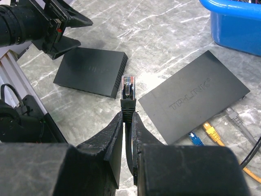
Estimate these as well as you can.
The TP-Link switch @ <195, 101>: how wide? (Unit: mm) approximately 97 millimeters
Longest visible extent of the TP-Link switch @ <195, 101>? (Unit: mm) approximately 157 millimeters
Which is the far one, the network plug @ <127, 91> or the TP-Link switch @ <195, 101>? the TP-Link switch
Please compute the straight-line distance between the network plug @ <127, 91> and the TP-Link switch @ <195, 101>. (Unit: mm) approximately 174 millimeters
